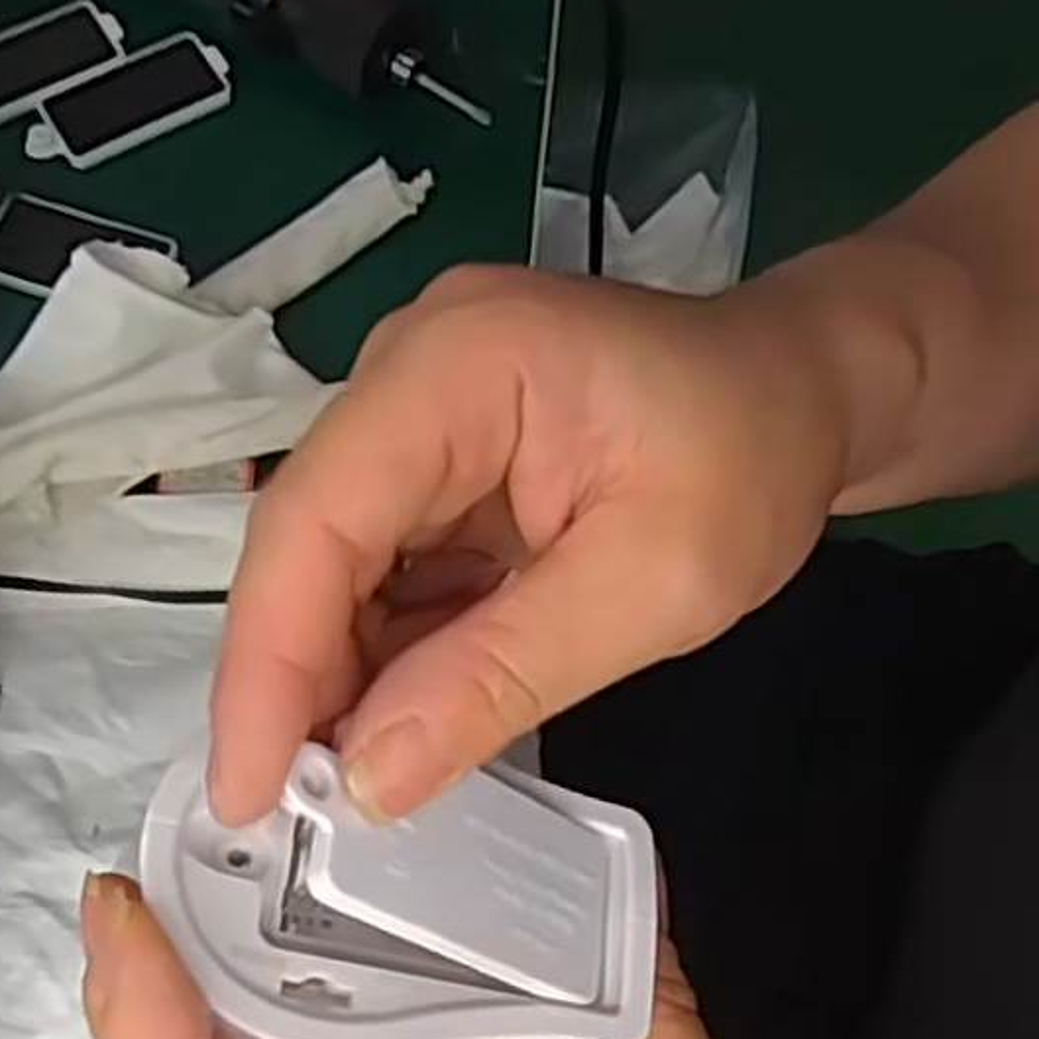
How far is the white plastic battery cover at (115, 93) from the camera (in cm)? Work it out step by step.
Endpoints: (23, 150), (224, 55)
Physical size ≈ 7.5 cm
Size in pixels = √((224 - 23)² + (150 - 55)²) = 222 px
Focal length ≈ 1260 px
Depth = focal length × physical size / size in pixels = 1260 × 7.5 / 222 = 42.6 cm
